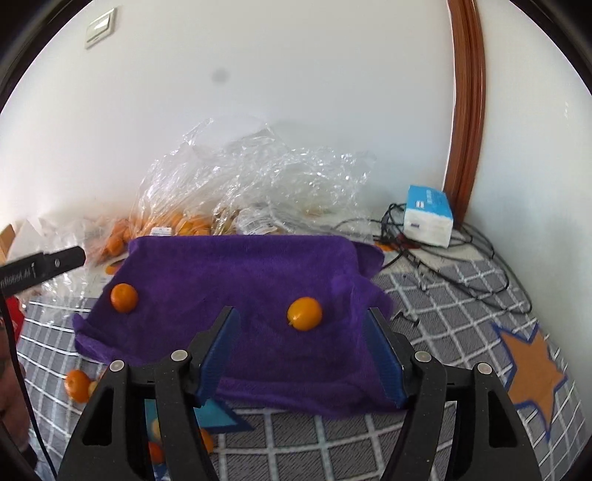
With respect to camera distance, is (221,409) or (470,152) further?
(470,152)

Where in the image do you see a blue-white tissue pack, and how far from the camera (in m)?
(429, 217), 0.332 m

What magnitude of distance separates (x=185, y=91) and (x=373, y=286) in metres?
0.444

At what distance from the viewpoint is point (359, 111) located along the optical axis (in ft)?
1.211

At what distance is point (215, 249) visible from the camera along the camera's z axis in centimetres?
31.8

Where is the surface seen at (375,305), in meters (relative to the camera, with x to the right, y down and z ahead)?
(0.076, 0.053, 0.216)

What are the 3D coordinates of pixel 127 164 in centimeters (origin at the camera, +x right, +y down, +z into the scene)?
(-36.7, -18.7, 35.3)

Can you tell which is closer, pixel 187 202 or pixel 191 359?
pixel 191 359

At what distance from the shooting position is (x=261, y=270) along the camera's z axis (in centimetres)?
30.6

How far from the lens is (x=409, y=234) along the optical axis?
1.195 feet

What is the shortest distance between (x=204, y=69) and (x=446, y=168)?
57.3cm

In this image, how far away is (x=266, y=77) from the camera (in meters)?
0.314

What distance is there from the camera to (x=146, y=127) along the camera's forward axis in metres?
0.322

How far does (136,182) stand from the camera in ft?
1.245

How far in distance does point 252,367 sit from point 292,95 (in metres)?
0.420

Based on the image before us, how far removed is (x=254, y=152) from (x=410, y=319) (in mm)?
352

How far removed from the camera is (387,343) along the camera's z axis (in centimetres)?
8.0

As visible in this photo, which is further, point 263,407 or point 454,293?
point 454,293
